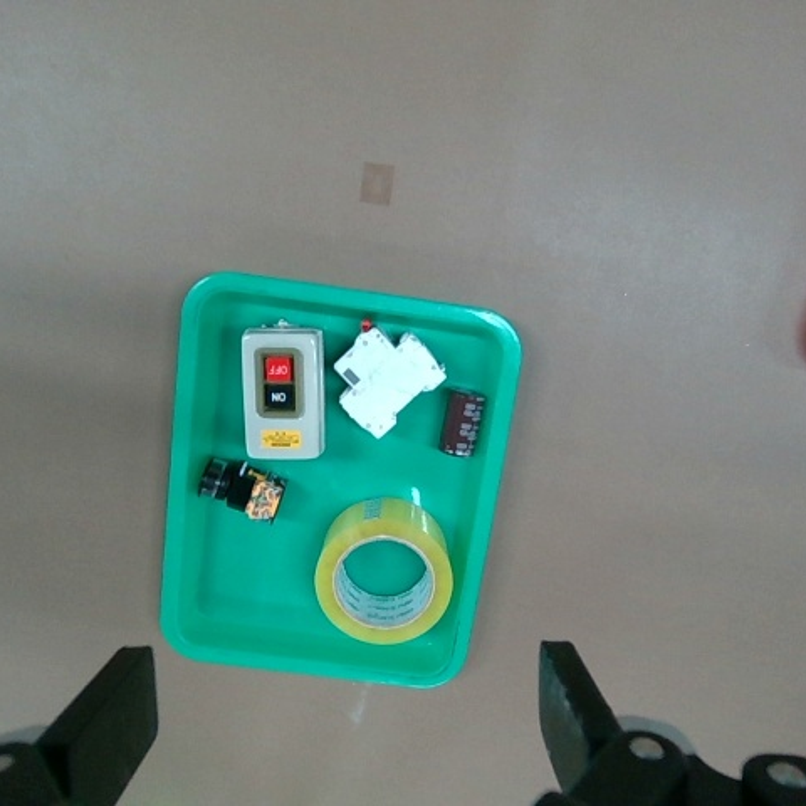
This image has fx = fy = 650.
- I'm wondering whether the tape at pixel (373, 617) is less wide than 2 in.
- no
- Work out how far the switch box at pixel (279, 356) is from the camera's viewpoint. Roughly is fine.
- The distance between the lens and the switch box at pixel (279, 356) is 48 cm.
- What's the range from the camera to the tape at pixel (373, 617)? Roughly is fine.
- From where the picture was taken, the tape at pixel (373, 617) is about 54 cm away.
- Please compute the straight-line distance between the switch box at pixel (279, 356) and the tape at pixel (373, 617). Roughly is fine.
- The direct distance between the switch box at pixel (279, 356) and the tape at pixel (373, 617) works out to 23 cm.
